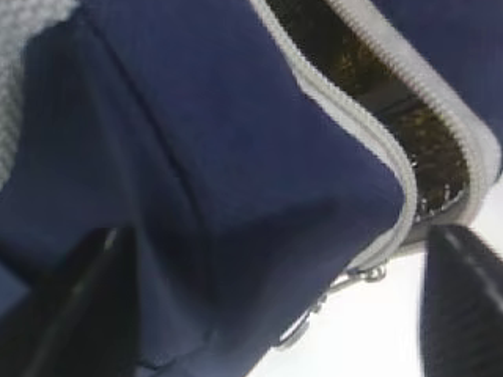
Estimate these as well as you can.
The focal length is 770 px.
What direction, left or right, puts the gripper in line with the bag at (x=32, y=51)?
Left
